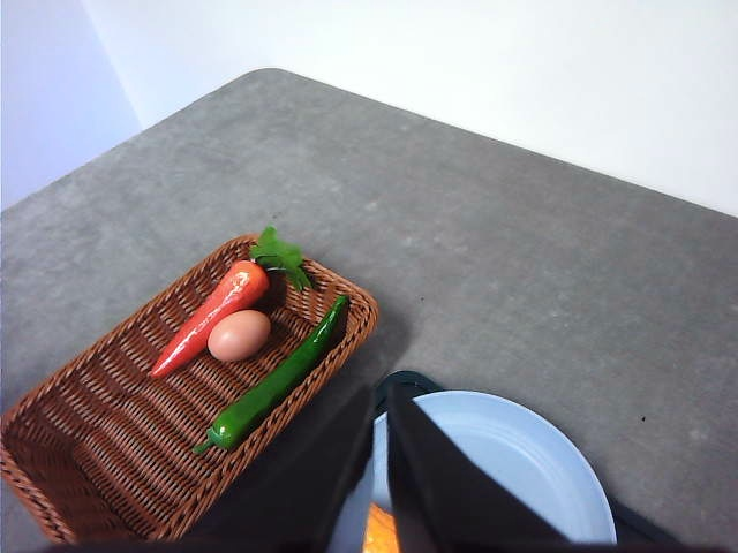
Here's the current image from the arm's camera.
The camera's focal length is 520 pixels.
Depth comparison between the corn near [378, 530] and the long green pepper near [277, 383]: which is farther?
the long green pepper
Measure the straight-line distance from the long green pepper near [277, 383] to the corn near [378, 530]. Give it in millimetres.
152 millimetres
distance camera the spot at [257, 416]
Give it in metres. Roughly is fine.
0.43 metres
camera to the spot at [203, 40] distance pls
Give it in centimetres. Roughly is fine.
105 centimetres
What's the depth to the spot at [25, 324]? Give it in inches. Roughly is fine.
23 inches
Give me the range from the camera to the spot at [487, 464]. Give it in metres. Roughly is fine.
0.41 metres
